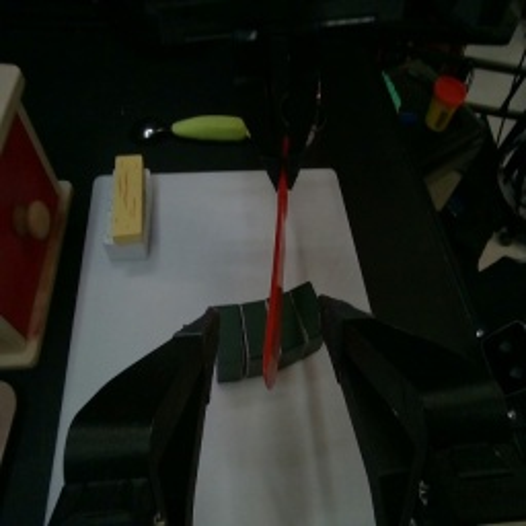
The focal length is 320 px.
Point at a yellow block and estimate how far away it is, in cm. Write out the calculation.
Position in the image: (128, 179)
Endpoints: (113, 198), (145, 200)
Size in pixels = sqrt((145 - 113)^2 + (200 - 198)^2) = 32 px
Actual size ≈ 3.2 cm
Distance from the camera = focal length * actual size / size in pixels = 320 * 3.2 / 32 = 32.0 cm
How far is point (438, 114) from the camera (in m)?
0.587
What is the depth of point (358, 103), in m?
0.463
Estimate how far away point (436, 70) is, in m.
0.641
